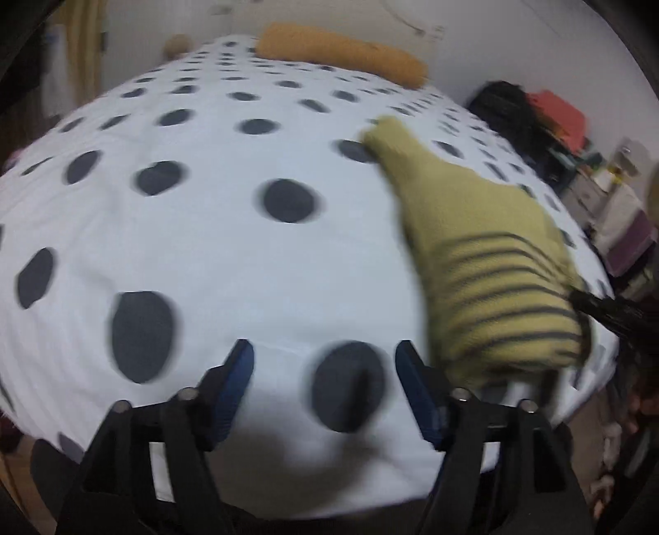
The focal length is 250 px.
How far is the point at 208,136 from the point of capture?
26.4 cm

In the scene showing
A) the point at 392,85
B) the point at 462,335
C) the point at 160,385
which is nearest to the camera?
the point at 160,385

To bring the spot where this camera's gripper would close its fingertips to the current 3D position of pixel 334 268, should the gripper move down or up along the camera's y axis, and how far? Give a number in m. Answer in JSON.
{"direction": "up", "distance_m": 0.040}

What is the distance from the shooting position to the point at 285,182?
238mm

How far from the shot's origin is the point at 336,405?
13.4 centimetres

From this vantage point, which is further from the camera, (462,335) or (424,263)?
(424,263)

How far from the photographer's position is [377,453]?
0.400 feet

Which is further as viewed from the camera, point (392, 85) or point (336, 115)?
point (392, 85)

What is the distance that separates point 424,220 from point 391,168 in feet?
0.366

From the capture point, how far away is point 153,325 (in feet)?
0.427

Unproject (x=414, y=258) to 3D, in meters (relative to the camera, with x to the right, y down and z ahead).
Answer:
(0.081, -0.016, 0.219)

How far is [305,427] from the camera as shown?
0.404ft

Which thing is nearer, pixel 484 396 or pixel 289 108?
pixel 484 396

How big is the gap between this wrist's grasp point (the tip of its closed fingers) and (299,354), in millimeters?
24

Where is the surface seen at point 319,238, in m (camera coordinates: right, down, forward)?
(-0.004, -0.031, 0.205)

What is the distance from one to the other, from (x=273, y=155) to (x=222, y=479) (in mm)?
299

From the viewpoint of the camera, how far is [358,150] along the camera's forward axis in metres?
0.321

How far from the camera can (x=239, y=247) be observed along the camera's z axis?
179 millimetres

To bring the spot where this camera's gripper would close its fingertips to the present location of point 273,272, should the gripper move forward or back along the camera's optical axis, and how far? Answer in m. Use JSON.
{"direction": "forward", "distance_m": 0.044}

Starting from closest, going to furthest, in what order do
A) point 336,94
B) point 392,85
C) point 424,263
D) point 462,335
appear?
point 462,335 → point 424,263 → point 336,94 → point 392,85

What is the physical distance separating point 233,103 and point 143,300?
1.245ft

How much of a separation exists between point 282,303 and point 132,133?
0.342 m

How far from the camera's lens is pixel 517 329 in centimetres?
12.3

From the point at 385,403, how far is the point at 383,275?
9.8 centimetres

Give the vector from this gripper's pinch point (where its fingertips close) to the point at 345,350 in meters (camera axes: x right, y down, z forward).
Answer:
(0.014, 0.012, 0.024)

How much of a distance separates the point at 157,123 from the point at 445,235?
0.408 m

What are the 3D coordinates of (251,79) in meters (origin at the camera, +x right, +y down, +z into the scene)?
(-0.180, -0.490, 0.472)
